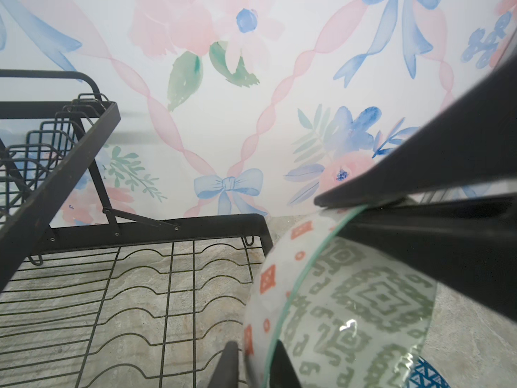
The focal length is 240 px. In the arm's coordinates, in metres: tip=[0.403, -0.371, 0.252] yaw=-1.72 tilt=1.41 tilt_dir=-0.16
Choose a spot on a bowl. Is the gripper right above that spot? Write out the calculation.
Bowl: pixel (361, 311)
Spot straight below the gripper: (251, 354)
Gap right in the image ≈ 0.064 m
Gap up in the image ≈ 0.033 m
Image right, in the arm's axes = (cos(yaw), sin(yaw)) = (cos(-1.72), sin(-1.72)) = (-0.149, -0.989)
Image up, in the arm's axes = (-sin(yaw), cos(yaw)) = (0.989, -0.149)
Move = gap right · image right + gap up · image up = 0.064 · (-0.149, -0.989) + 0.033 · (0.989, -0.149) = (0.023, -0.068) m
New position = tip + move = (0.403, -0.371) + (0.023, -0.068) = (0.426, -0.439) m
Length of the move = √(0.023² + (-0.068)²) = 0.072 m
Lined up (within 0.02 m)? 0.072 ≥ 0.02, so no
